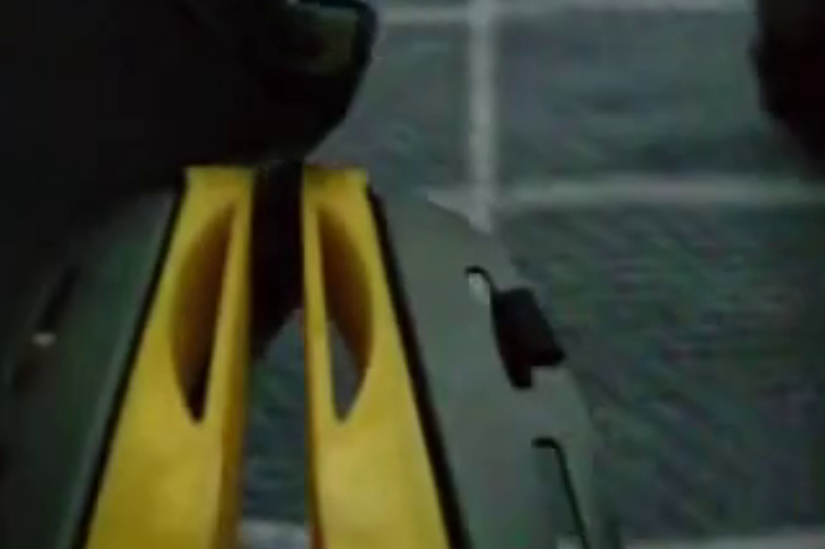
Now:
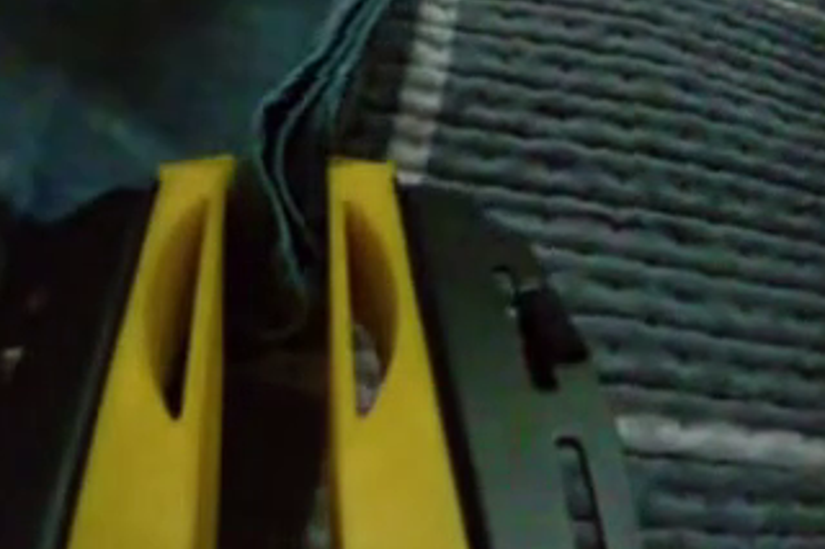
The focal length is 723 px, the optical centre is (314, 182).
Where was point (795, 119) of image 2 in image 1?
[775, 284]
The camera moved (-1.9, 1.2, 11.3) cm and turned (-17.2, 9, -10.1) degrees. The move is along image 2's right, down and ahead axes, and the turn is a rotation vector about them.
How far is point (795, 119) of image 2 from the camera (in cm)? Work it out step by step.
In image 1: (775, 284)
Lens distortion: too large to triangulate
Depth: about 26.3 cm
